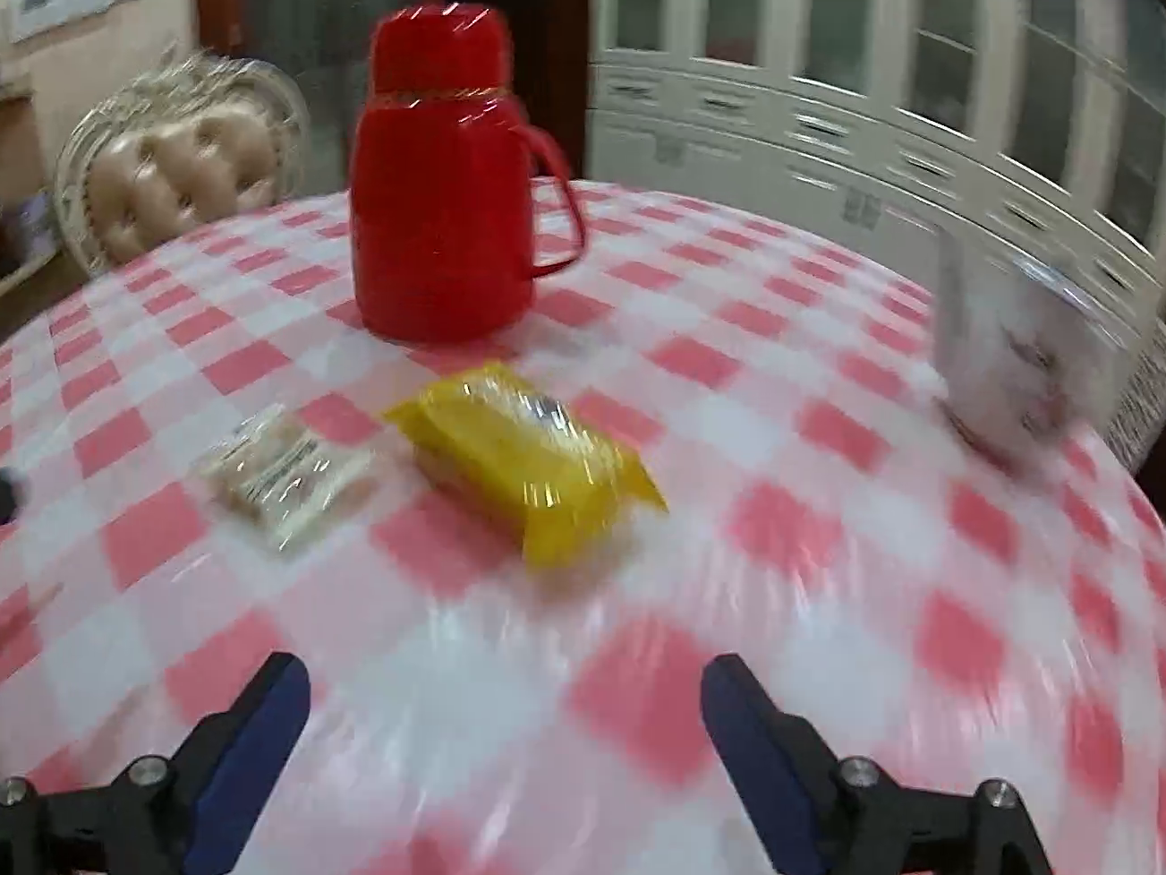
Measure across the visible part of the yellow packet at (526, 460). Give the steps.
Real size ≈ 5.8 cm
Edge pixels: (485, 507), (569, 412)
Size in the image = √((569 − 485)² + (507 − 412)²) = 127 px
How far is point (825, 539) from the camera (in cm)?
24.4
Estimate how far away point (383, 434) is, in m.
0.298
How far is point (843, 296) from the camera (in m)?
0.494
